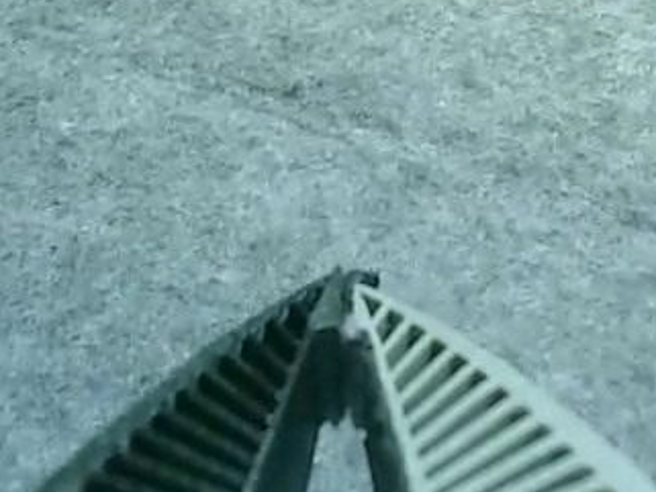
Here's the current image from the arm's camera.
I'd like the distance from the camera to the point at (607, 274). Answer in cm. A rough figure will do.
21

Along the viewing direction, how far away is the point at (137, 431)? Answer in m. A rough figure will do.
0.10

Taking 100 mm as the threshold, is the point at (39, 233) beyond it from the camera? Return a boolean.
true

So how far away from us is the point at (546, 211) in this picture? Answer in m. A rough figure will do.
0.22

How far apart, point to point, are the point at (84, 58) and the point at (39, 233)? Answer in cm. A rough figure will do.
6

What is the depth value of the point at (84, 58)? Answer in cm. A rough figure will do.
26

